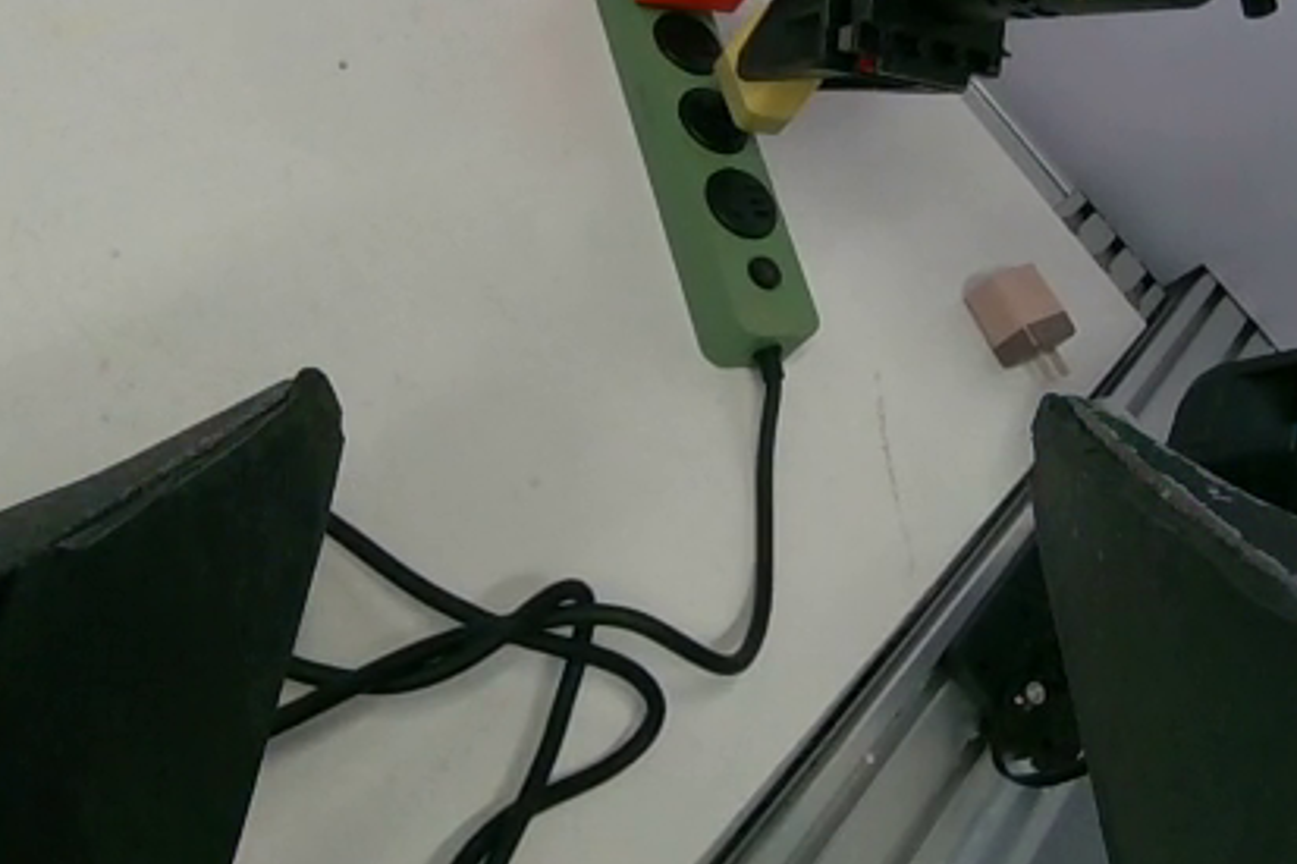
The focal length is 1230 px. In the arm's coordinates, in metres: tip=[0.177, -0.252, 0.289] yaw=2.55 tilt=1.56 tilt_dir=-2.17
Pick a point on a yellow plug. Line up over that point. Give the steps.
Yellow plug: pixel (767, 105)
Where the gripper would land: (178, 860)
Gap right in the picture: about 0.143 m
Gap up in the picture: about 0.308 m
Picture right, in the arm's axes = (cos(yaw), sin(yaw)) = (cos(2.55), sin(2.55)) = (-0.830, 0.558)
Picture up, in the arm's axes = (-sin(yaw), cos(yaw)) = (-0.558, -0.830)
Move = gap right * picture right + gap up * picture up = 0.143 * (-0.830, 0.558) + 0.308 * (-0.558, -0.830) = (-0.291, -0.176) m
New position = tip + move = (0.177, -0.252) + (-0.291, -0.176) = (-0.114, -0.428) m
Length of the move = sqrt((-0.291)^2 + (-0.176)^2) = 0.340 m
Lined up before the move (within 0.02 m)? 0.340 >= 0.02, so no
